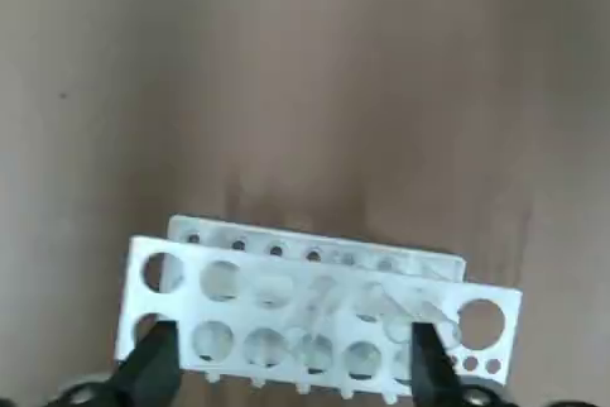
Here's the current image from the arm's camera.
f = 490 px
1. Does the rack at column 190, row 272 lie left or right of the jaws?
a) left
b) right
a
2. how far forward must the claw go to be level with the rack at column 190, row 272
a) 41.2 cm
b) 80.5 cm
c) 21.1 cm
d) 10.8 cm
d
